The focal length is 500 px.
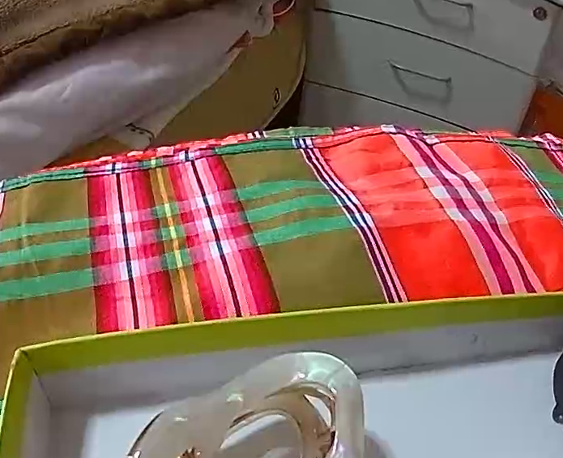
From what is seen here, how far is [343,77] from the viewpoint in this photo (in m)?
0.849

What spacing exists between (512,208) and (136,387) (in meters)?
0.211

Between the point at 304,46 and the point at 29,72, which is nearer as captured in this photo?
the point at 29,72

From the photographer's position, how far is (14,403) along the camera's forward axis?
116 millimetres

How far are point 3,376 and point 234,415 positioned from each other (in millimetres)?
92

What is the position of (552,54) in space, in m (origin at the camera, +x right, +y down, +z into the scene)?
(0.592, -0.422, 0.947)

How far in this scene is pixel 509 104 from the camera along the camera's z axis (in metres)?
0.780

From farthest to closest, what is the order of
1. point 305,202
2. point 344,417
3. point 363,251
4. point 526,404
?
1. point 305,202
2. point 363,251
3. point 526,404
4. point 344,417

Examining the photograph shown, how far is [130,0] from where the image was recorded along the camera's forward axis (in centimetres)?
46.4

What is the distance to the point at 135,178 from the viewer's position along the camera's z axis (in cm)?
23.6

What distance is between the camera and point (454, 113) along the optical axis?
82.5cm

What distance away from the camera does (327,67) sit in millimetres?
847

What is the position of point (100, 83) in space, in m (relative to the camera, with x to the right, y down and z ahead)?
(-0.156, -0.139, 0.418)

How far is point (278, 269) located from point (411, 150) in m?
0.118

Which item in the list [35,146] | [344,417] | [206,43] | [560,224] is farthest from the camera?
[206,43]

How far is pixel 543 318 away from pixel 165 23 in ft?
1.477

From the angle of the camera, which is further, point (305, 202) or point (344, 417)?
point (305, 202)

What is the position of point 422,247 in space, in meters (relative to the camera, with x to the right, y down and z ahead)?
(0.061, 0.006, 0.211)

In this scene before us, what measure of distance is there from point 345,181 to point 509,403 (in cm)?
12.8

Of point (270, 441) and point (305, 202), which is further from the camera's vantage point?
point (305, 202)

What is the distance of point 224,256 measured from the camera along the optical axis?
196mm

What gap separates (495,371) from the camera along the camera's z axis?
0.571 ft

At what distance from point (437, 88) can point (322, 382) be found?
786 mm
